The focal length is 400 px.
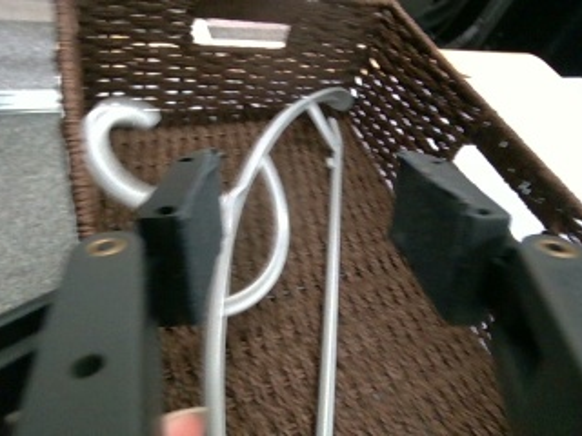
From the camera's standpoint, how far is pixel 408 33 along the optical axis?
1.087ft

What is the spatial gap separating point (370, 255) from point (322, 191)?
0.226 feet

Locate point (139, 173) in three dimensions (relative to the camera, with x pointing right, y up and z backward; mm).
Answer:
(-116, 34, -301)

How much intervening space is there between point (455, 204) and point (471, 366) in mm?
239

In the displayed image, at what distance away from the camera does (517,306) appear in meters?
0.076

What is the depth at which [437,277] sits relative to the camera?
0.307 feet

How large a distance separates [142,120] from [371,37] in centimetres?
21.9

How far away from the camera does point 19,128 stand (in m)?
1.255

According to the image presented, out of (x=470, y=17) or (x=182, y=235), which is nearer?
(x=182, y=235)

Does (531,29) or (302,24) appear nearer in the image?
(302,24)

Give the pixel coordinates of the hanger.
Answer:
(333, 269)

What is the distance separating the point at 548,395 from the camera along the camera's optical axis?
6.1 centimetres

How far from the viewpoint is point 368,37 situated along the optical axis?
0.363m

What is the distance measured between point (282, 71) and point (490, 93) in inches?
13.33

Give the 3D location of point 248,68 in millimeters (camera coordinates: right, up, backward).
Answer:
(-37, 130, -342)

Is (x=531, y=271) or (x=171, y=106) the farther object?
(x=171, y=106)

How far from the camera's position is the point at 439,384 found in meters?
0.264

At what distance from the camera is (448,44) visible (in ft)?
5.433
